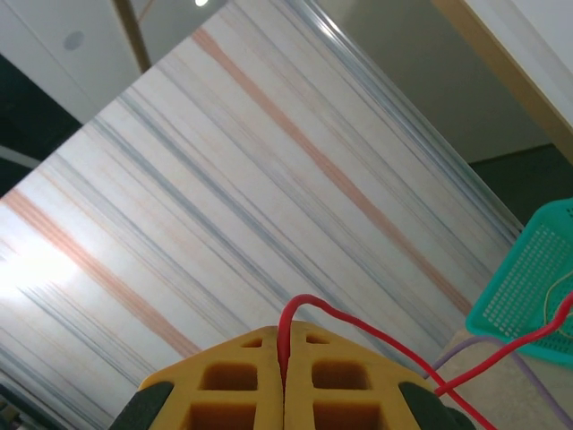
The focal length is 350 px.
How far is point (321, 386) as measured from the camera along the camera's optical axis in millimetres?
74

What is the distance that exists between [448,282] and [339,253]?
310 mm

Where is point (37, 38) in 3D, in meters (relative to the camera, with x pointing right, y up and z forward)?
(-1.383, 0.972, 1.957)

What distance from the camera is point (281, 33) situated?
848 millimetres

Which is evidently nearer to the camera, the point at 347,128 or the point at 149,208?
the point at 149,208

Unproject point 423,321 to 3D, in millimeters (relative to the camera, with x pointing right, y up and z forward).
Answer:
(356, -276, 894)

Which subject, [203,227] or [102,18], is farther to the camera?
[102,18]

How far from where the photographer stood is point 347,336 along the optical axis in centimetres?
84.8

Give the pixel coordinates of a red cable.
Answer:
(300, 299)

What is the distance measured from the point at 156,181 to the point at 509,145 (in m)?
2.950

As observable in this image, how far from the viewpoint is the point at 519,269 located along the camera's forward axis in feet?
2.375

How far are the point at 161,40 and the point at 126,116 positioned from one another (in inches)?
91.20

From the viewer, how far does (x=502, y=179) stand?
2810mm

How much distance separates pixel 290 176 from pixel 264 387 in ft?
2.574

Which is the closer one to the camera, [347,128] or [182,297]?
[182,297]

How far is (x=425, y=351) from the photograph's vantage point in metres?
0.889

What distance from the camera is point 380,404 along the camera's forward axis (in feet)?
0.191

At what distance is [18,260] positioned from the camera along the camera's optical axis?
0.706m
